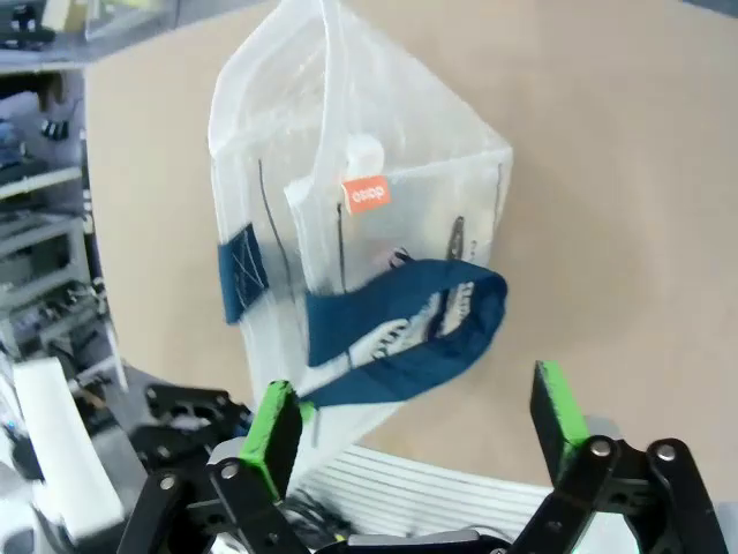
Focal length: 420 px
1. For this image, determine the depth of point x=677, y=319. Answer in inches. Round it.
Around 15 inches.
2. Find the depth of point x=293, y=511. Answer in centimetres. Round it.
It's about 86 centimetres away.
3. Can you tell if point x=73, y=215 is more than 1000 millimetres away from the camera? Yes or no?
yes
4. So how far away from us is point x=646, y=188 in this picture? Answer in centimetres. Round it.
That's 35 centimetres.
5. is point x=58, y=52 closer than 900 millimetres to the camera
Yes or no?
no
